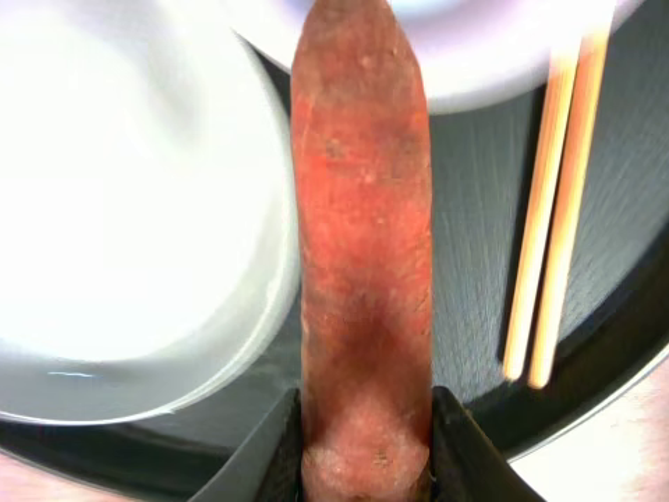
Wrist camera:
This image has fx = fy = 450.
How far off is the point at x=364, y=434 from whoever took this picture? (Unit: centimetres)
about 7.4 cm

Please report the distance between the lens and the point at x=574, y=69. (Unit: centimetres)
about 13.6 cm

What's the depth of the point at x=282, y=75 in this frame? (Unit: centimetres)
about 14.6 cm

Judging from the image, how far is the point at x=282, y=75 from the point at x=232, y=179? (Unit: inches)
about 1.5 in

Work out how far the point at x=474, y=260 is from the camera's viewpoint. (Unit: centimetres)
about 16.7 cm

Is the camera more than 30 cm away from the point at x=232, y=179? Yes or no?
no

